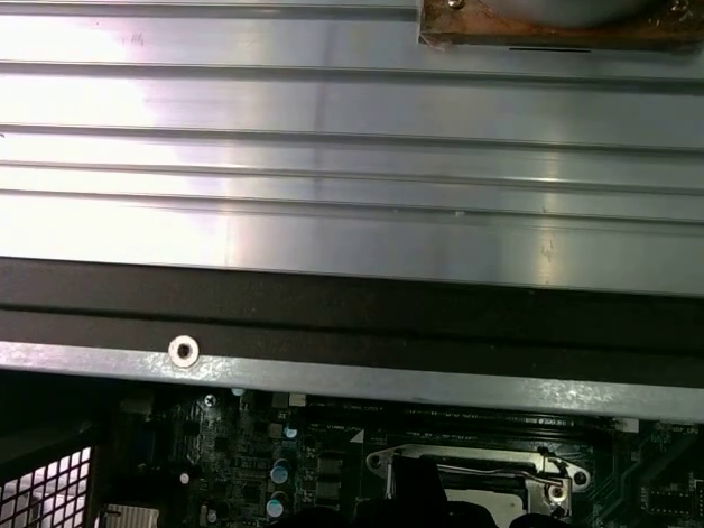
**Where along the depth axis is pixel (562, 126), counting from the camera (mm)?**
I'd say 229 millimetres.

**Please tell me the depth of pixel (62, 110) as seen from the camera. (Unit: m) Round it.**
Depth: 0.23 metres.

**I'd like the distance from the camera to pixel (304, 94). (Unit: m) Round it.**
Roughly 0.23 metres.

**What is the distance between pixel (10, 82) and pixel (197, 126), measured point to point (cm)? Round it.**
Somewhere around 10 centimetres.

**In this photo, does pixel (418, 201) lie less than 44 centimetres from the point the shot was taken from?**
Yes.

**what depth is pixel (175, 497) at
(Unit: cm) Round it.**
Around 21 centimetres.

